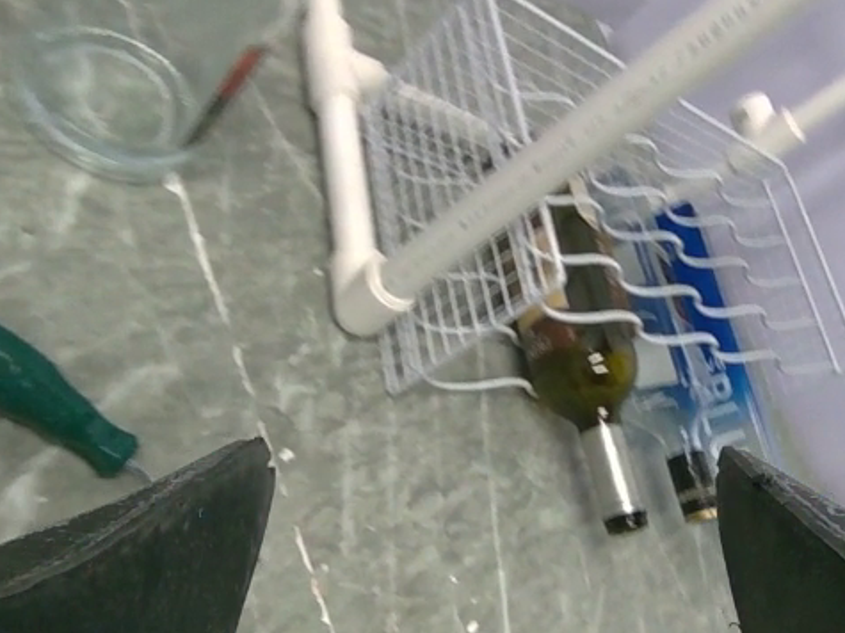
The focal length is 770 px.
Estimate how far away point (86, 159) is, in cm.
38.4
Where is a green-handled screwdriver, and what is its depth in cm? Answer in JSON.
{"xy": [4, 370], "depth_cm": 29.9}
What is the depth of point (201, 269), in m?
0.408
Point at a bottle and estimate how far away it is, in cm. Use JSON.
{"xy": [579, 356], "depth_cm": 50.6}
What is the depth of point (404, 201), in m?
0.523
